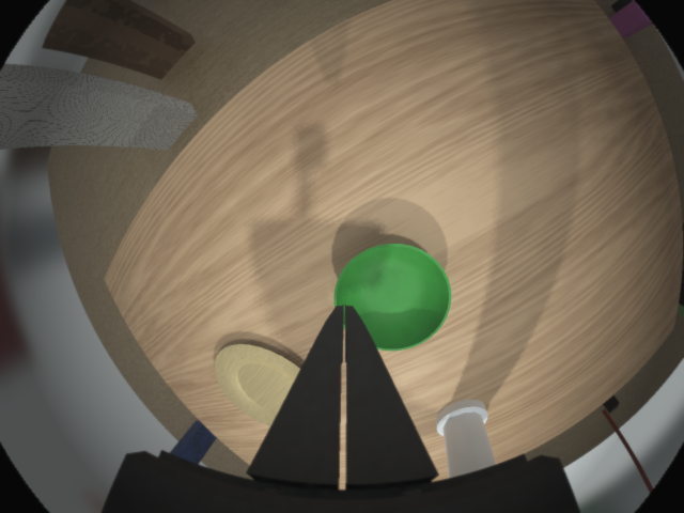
Tell me the sideways offset of the plate at (254, 379) relative to the end effector.
Answer: Left by 154mm.
Tell me if the bowl at (395, 294) is further right than the fingers. Answer yes or no.
Answer: Yes.
What horizontal-and-vertical displacement aligns the gripper with the surface at (519, 185)?
Answer: Right by 206mm / up by 75mm.
Checking alignment with the surface at (288, 261): does the arm go left or right?
Answer: Left.
From fingertips to the surface at (314, 171), what's the distance?
Answer: 178mm.
Say the depth of the bowl at (395, 294).
Answer: 279mm.
